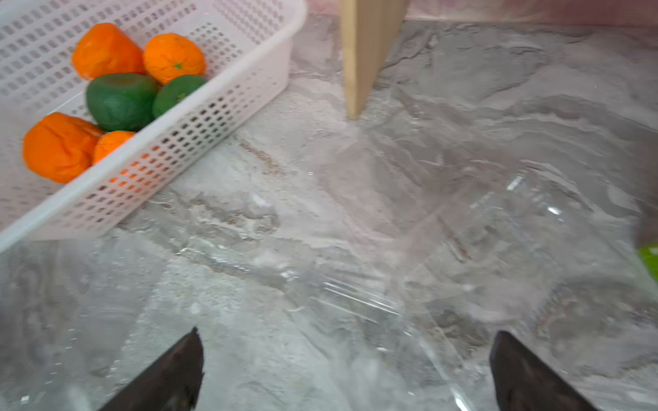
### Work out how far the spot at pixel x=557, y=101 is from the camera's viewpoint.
13.6 inches.

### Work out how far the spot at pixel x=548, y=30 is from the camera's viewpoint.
15.2 inches.

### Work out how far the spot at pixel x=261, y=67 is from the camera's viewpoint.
11.8 inches.

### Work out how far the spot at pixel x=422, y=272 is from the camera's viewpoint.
11.5 inches.

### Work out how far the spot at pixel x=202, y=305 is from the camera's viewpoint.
11.8 inches.

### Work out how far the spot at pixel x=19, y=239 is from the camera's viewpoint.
9.0 inches.

